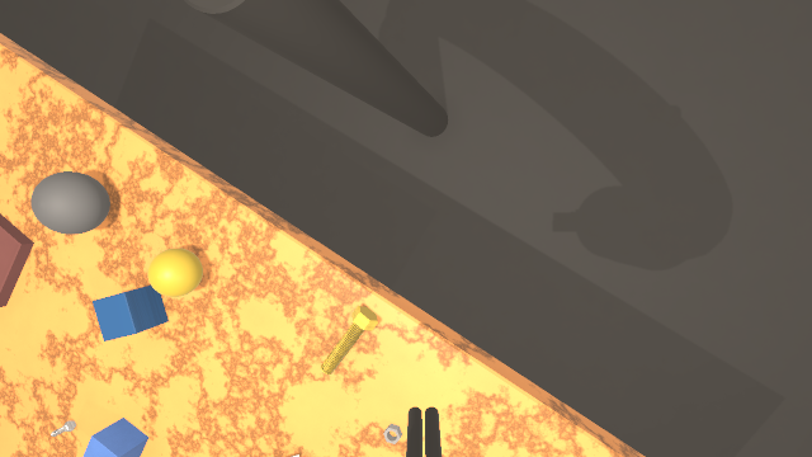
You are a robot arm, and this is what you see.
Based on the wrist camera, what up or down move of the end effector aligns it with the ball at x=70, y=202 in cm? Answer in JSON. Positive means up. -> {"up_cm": 5.7}
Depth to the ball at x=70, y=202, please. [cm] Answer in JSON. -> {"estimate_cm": 37.3}
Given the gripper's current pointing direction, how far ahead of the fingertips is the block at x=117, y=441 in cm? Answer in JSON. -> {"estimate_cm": 24.1}
